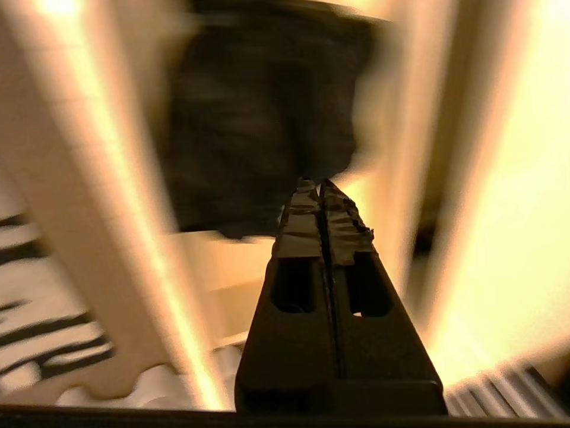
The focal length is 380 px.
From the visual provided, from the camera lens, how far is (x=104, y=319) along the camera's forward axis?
0.73 m

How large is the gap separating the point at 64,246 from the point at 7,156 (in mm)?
170

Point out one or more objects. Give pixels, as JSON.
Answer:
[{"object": "blurred umbrella", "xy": [256, 119]}]

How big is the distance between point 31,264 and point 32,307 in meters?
0.10

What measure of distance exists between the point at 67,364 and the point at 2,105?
52.0 centimetres

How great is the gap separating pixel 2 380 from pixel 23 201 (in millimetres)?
396

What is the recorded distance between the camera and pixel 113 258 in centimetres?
67.5

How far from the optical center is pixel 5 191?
1.809 ft

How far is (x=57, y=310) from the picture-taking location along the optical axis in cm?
68.8

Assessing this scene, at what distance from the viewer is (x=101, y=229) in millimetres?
639

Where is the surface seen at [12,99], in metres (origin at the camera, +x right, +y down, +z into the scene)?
(-0.359, -0.150, 0.495)

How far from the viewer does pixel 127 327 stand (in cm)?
76.5

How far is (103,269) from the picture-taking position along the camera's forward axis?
678mm

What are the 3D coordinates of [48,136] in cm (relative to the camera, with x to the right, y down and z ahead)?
(-33.4, -11.0, 53.4)

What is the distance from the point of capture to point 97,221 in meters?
0.63
